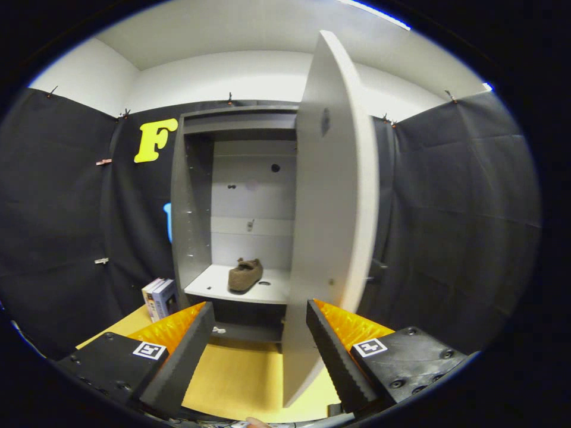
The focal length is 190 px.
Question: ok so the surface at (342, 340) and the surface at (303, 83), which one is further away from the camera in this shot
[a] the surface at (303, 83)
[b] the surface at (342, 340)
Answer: [a]

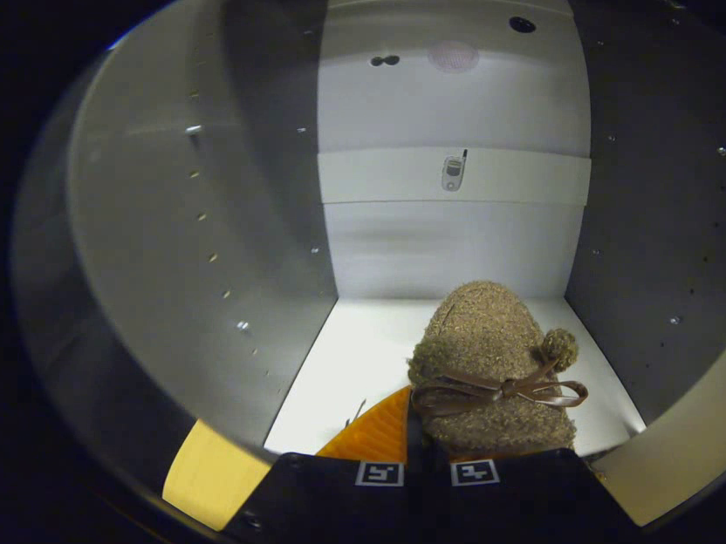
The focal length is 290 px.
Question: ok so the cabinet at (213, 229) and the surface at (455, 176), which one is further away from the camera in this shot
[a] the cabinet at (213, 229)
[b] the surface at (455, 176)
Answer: [b]

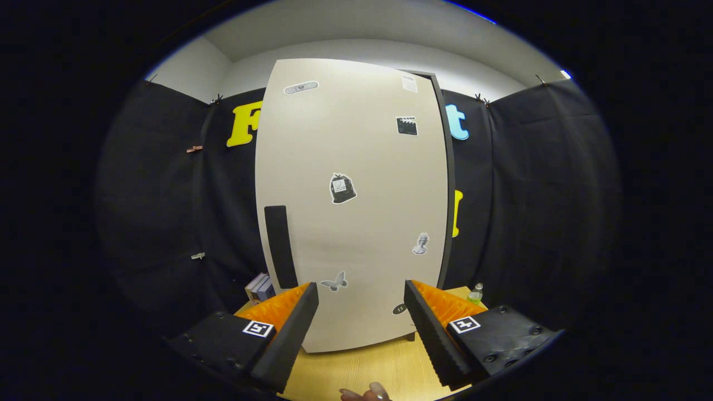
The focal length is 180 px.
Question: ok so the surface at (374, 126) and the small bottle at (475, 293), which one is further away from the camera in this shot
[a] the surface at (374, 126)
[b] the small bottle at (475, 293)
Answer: [b]

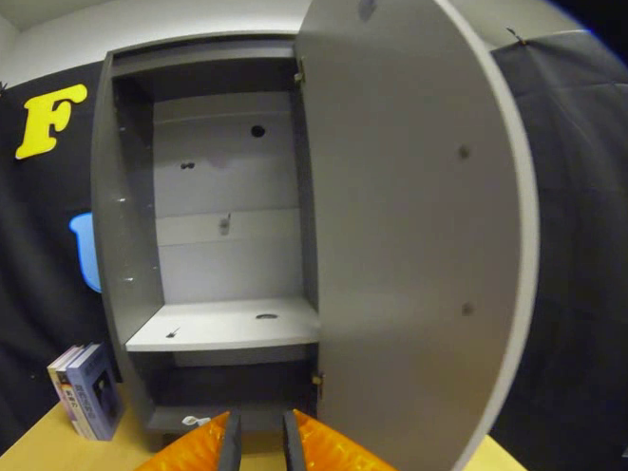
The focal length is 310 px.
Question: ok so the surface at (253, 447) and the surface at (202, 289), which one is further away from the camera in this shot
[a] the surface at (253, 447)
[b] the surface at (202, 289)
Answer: [b]

